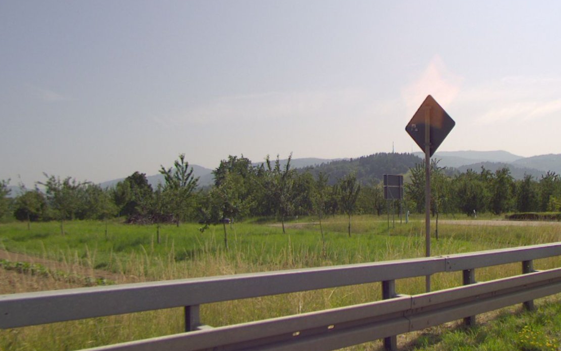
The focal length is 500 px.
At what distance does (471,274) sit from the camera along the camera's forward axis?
335 inches

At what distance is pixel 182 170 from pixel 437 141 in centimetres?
3830

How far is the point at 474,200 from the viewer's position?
2078 inches

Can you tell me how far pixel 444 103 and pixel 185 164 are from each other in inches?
1491

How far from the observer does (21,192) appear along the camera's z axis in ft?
130

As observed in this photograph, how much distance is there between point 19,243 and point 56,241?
2221mm

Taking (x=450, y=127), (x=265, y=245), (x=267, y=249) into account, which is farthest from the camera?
(x=265, y=245)

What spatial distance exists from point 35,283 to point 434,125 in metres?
13.9

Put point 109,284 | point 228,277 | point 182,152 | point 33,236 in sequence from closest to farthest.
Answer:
point 109,284
point 228,277
point 33,236
point 182,152

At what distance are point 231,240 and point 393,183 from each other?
14.8 meters

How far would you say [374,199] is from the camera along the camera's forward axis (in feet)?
239

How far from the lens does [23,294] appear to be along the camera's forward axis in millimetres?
14306

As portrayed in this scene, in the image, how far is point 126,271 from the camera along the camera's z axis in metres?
19.1

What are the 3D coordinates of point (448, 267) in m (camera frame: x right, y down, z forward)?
(5.78, 3.03, 16.69)

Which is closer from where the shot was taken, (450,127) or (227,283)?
(450,127)

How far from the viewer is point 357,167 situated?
28.6 m

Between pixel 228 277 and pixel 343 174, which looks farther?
pixel 343 174

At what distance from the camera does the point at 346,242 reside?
76.3 feet

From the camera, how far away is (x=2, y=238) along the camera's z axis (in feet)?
113

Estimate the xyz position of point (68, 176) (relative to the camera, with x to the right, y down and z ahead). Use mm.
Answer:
(-14366, 70, 35685)

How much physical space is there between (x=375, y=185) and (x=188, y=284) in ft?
192

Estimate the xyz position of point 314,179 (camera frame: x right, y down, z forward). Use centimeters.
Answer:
(512, 54, 7351)

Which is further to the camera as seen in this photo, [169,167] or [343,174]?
[169,167]
